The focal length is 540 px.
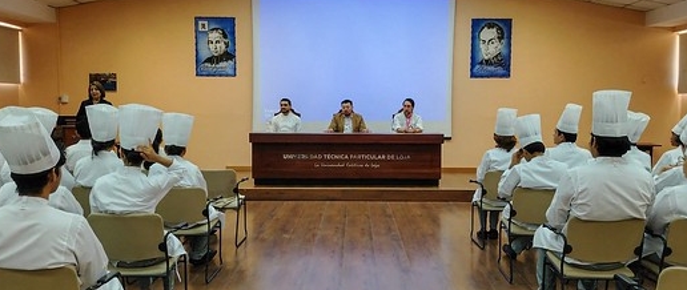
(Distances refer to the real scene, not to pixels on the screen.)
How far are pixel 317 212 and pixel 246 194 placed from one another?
1223 mm

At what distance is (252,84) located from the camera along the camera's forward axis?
9589mm

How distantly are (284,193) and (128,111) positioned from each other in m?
4.22

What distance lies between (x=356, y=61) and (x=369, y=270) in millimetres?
5658

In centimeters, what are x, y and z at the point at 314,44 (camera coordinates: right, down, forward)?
(-50, -176, 942)

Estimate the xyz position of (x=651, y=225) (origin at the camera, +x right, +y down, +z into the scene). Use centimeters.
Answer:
(182, 48, 316)

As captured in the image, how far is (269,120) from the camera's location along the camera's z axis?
887 cm

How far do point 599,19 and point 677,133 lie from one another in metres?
5.07

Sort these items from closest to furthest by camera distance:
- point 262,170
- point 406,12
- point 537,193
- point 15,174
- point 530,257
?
point 15,174, point 537,193, point 530,257, point 262,170, point 406,12

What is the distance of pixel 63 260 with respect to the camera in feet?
6.70

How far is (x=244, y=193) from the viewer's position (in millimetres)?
7274

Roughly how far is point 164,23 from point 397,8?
4107 millimetres

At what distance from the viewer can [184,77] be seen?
380 inches

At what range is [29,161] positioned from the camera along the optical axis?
2038 millimetres

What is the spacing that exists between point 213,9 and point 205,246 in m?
6.07

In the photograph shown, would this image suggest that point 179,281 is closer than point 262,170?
Yes

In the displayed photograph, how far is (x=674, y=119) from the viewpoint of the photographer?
9728mm

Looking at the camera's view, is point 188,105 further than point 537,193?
Yes

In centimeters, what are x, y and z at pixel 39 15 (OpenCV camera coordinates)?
(-506, -216, 910)

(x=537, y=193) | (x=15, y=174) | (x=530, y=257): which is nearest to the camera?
(x=15, y=174)

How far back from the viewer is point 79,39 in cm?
965

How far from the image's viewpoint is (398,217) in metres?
6.30

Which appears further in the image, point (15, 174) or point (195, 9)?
point (195, 9)
